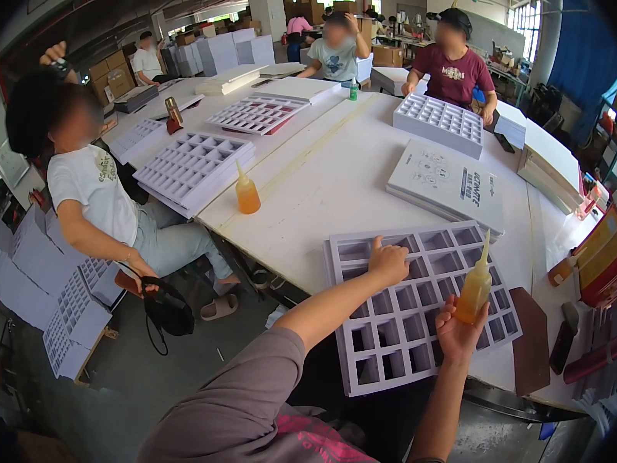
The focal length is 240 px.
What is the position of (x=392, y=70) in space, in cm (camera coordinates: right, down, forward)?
(80.3, -151.5, 175.5)

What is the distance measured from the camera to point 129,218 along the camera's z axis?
2.193 feet

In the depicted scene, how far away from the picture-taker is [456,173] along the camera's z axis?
0.699 meters

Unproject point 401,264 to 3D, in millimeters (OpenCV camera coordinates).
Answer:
(193, 69, 462)

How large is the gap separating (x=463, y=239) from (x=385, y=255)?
0.301 metres

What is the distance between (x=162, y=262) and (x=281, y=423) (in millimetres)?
708

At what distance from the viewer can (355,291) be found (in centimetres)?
40.0

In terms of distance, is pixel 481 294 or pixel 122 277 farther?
pixel 122 277

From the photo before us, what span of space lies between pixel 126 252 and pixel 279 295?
824 millimetres

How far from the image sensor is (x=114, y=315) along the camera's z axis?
3.571 ft

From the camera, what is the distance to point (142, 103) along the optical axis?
163.0 centimetres

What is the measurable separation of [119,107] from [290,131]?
218.8cm

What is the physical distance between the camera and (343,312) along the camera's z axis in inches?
14.41

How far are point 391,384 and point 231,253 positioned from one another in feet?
2.514

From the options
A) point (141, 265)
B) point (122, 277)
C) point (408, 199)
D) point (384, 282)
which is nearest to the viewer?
point (384, 282)

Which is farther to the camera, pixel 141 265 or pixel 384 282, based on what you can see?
pixel 141 265

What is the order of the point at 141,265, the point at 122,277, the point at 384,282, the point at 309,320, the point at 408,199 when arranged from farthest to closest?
the point at 122,277, the point at 408,199, the point at 141,265, the point at 384,282, the point at 309,320

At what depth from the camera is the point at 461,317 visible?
0.376 m

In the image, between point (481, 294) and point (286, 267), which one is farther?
point (286, 267)

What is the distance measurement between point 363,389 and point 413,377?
9.8 centimetres

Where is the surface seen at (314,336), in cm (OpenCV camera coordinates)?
(0.9, 14.7, 31.0)

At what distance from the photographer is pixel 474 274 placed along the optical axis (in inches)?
13.93

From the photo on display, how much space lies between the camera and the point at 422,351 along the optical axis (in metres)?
0.386
